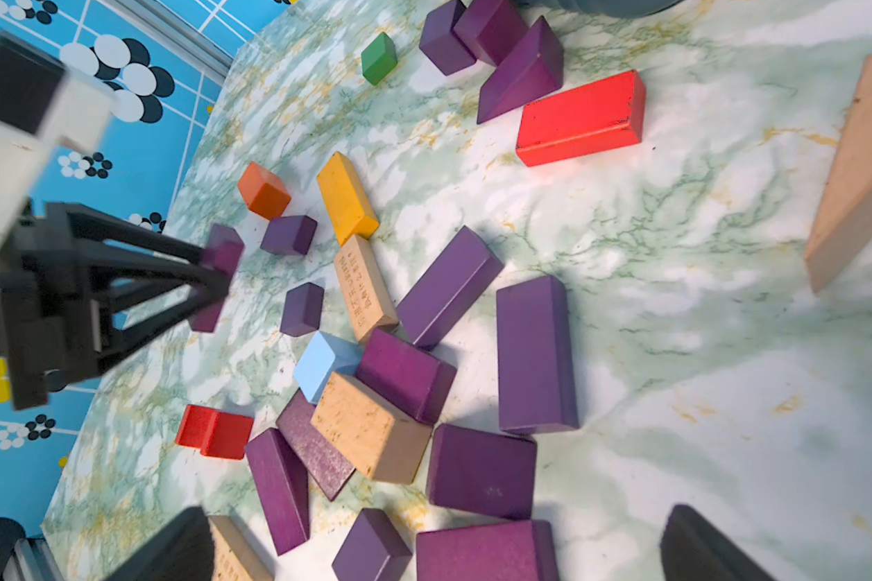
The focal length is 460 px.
Q: If the arm must grab whichever item is horizontally nearer the left edge of the image, which does it take, the purple cube @ (372, 558) or the red block @ (590, 118)?
(1) the red block
(2) the purple cube
A: 2
Q: Suppose the image is cut down the middle and the two halves trade places. Would the red block @ (590, 118) then sit in the right-hand half?
(1) no
(2) yes
A: 1
Q: Does a band rising from the image's bottom edge touch the red block @ (590, 118) before it touches the purple cube @ (372, 558)?
(1) no
(2) yes
A: 1
